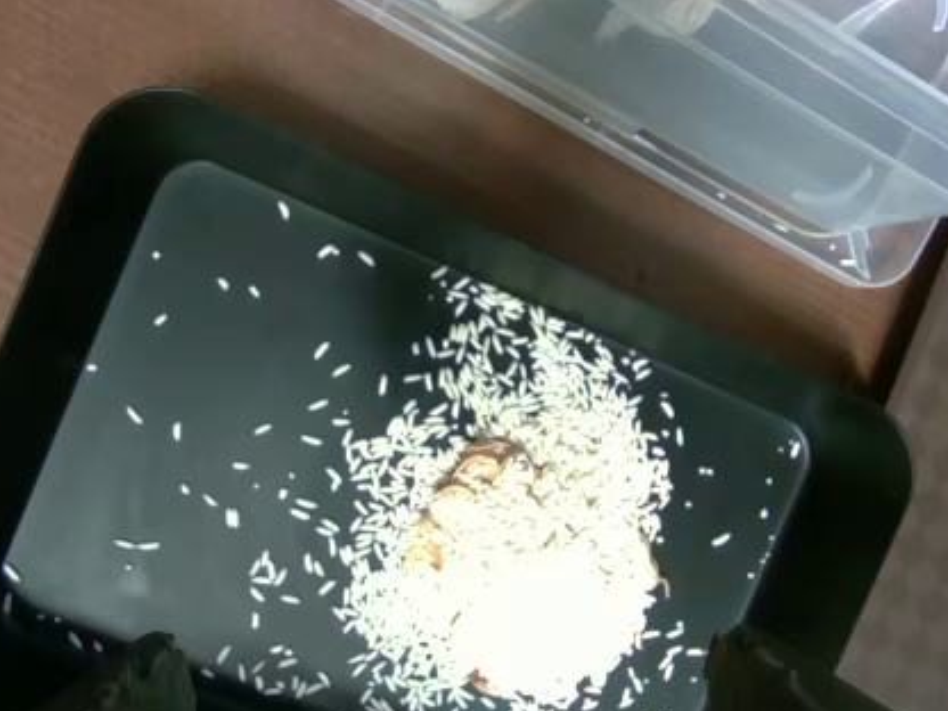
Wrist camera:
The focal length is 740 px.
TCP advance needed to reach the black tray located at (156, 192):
6.8 inches
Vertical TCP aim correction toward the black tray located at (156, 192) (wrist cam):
up
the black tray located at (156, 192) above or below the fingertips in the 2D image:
above
